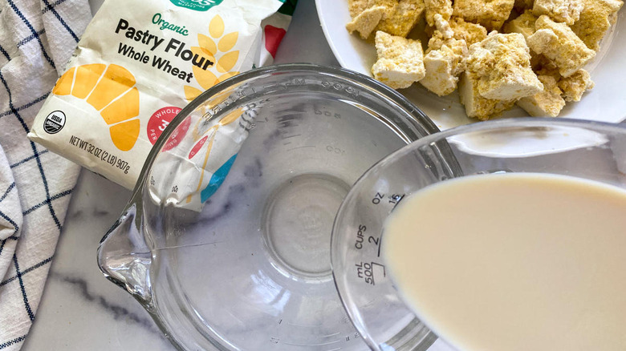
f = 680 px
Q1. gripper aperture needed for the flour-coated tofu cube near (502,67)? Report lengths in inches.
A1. 1.1

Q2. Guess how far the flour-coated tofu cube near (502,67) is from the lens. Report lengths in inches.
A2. 11.1

